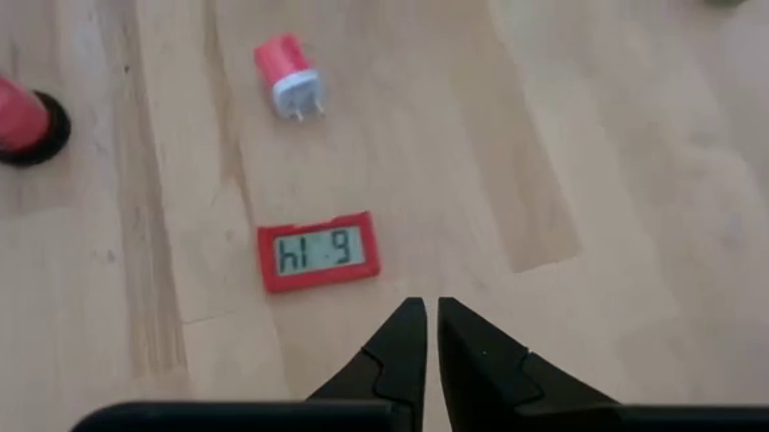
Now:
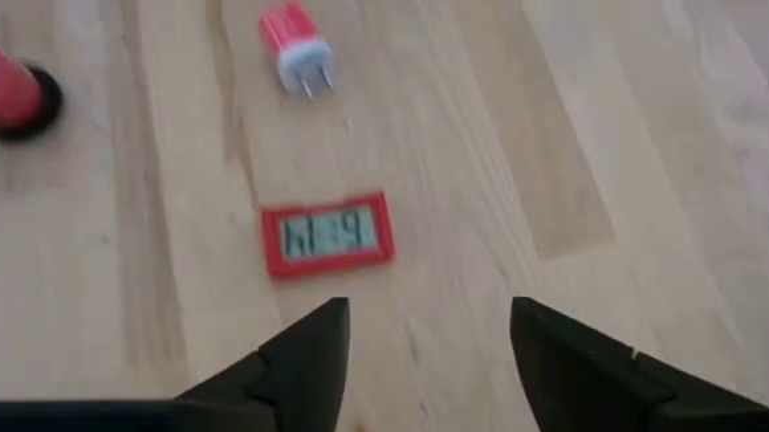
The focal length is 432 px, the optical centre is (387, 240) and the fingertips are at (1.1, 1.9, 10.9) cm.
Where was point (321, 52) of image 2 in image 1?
[313, 82]
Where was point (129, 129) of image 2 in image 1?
[131, 151]
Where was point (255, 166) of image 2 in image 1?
[250, 187]
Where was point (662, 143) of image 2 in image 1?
[626, 164]
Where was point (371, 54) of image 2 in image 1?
[359, 82]
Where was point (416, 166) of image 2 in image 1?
[400, 187]
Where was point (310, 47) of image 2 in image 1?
[303, 77]
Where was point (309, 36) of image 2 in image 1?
[302, 68]
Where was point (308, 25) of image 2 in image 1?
[301, 58]
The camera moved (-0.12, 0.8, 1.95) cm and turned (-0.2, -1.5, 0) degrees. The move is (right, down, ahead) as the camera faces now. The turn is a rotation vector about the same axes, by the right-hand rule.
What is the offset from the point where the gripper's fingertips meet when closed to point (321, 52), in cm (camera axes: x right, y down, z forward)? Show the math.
Match in image 1: (313, 82)
Lens distortion: small
With the camera's turn undone = (313, 82) rotated by (0.2, 1.5, 0) degrees = (325, 81)
Parallax in y = 81 - 52 = 29 px
Pixels from centre = 81 - 240 = -159 px
Depth = (focal length * move down - pixels from centre * move ahead) / parallax = (432 * 0.8 - (-159) * 1.95) / 29 = (345.6 - (-310.05)) / 29 = 655.65 / 29 = 22.6 cm
Right of the camera = (x - centre x) * depth / focal length = (321 - 387) * 22.6 / 432 = -3.5 cm
Down from the camera = (y - centre y) * depth / focal length = (52 - 240) * 22.6 / 432 = -9.8 cm
Offset = (right, down, depth) - fingertips = (-3.5, -9.8, 22.6) - (1.1, 1.9, 10.9) = (-4.6, -11.7, 11.7) cm
Between the fingers? no
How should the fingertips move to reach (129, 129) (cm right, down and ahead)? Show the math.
Match in image 1: (131, 151)
Lens distortion: small
With the camera's turn undone = (131, 151) rotated by (0.2, 1.5, 0) degrees = (146, 151)
Parallax in y = 151 - 129 = 22 px
Pixels from centre = 151 - 240 = -89 px
Depth = (focal length * move down - pixels from centre * move ahead) / parallax = (432 * 0.8 - (-89) * 1.95) / 22 = (345.6 - (-173.55)) / 22 = 519.15 / 22 = 23.6 cm
Right of the camera: about -14.3 cm
Down from the camera: about -6.2 cm
Offset = (right, down, depth) - fingertips = (-14.3, -6.2, 23.6) - (1.1, 1.9, 10.9) = (-15.4, -8.1, 12.7) cm
Between the fingers? no
